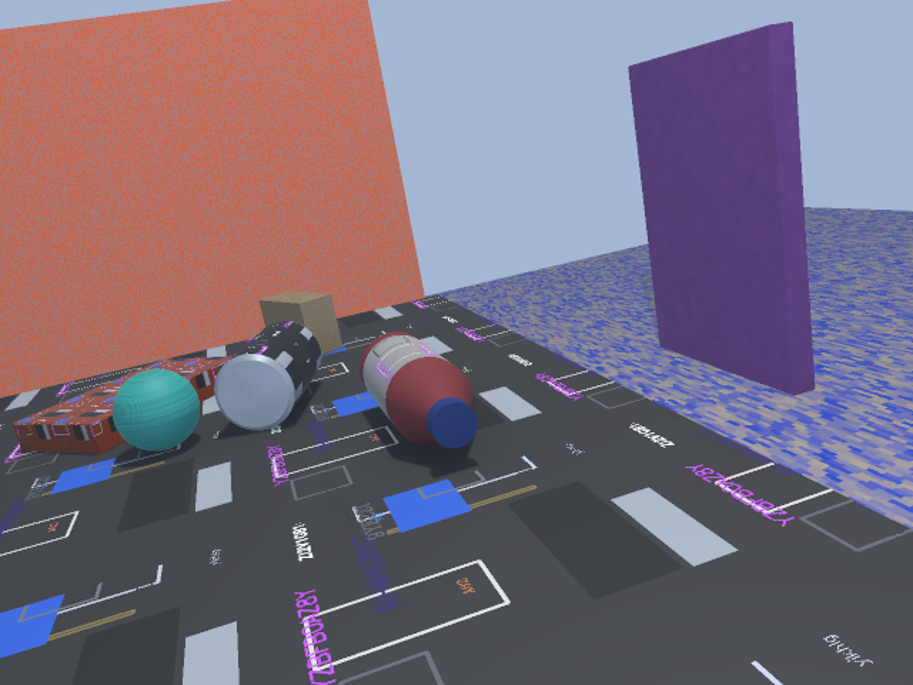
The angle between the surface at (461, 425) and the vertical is 0 deg.
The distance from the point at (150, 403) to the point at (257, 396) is 81 millimetres.
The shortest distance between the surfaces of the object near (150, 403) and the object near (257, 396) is 15 millimetres.
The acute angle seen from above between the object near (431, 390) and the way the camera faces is 15 deg.
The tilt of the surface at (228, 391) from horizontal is 90 deg.
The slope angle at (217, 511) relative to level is 0 deg.
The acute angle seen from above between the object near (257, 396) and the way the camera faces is 4 deg.
